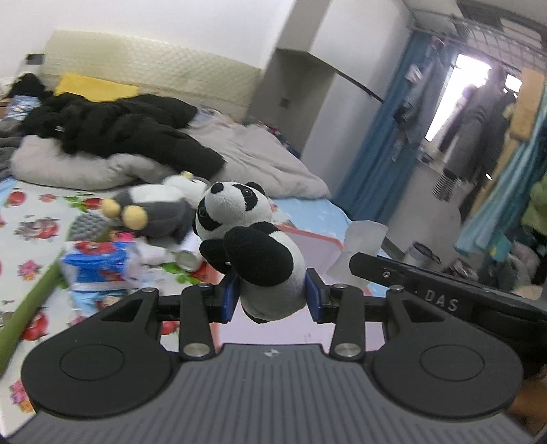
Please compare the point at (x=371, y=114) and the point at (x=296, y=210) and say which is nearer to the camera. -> point at (x=296, y=210)
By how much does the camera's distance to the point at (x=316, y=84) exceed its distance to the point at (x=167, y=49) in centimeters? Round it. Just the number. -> 51
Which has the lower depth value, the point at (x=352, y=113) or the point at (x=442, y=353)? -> point at (x=442, y=353)
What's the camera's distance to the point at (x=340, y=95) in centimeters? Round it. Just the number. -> 203
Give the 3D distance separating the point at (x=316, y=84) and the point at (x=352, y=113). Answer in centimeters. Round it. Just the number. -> 45
